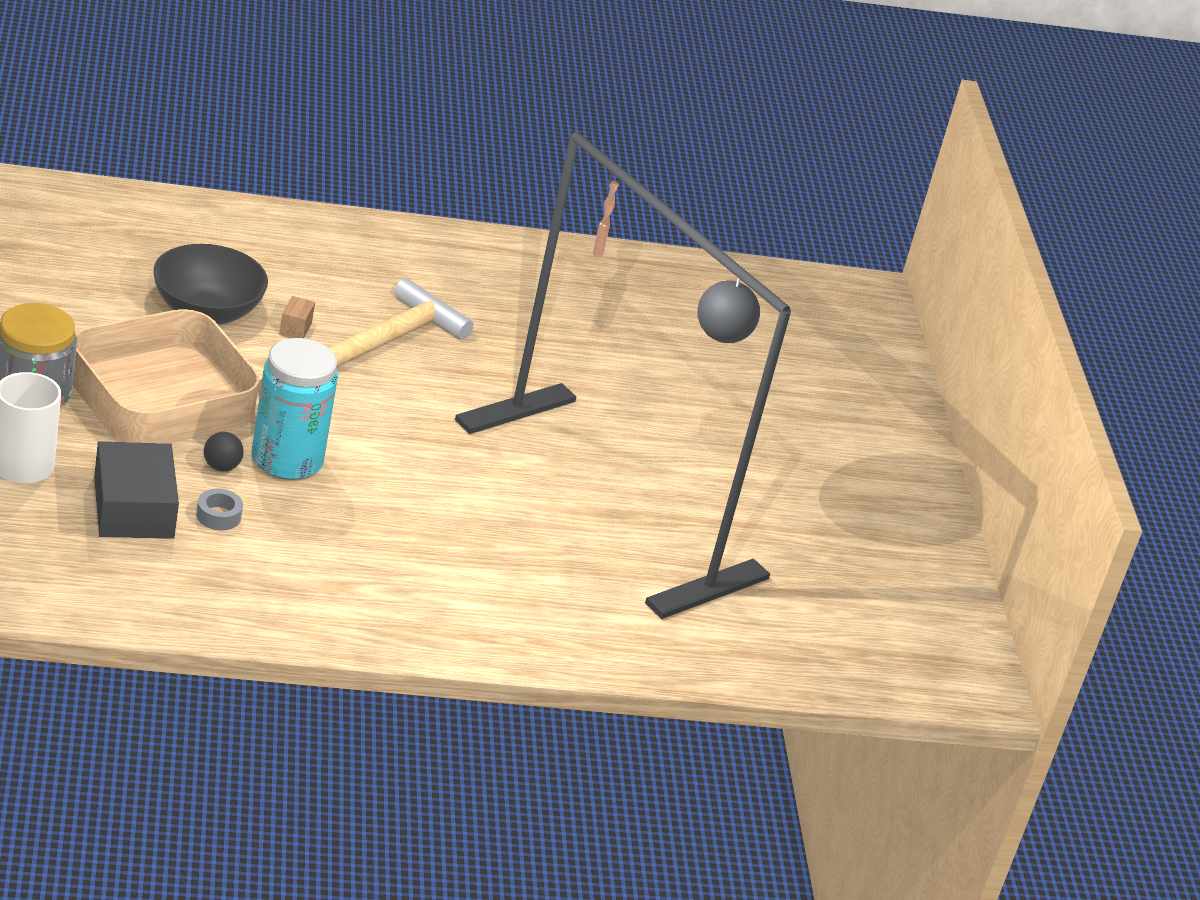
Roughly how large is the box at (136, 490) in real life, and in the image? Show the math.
Physical size ≈ 8.7 cm
Opposite edges: (95, 489), (177, 491)
Size in pixels = √((177 − 95)² + (491 − 489)²) = 82 px
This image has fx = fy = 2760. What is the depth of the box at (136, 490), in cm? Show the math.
Depth = focal length × physical size ÷ size in pixels = 2760 × 8.7 ÷ 82 = 292.8 cm
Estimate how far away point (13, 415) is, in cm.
296.2
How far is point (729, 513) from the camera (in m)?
3.02
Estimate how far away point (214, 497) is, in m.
3.04
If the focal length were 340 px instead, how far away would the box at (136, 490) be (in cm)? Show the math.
Depth = focal length × physical size ÷ size in pixels = 340 × 8.7 ÷ 82 = 36.1 cm
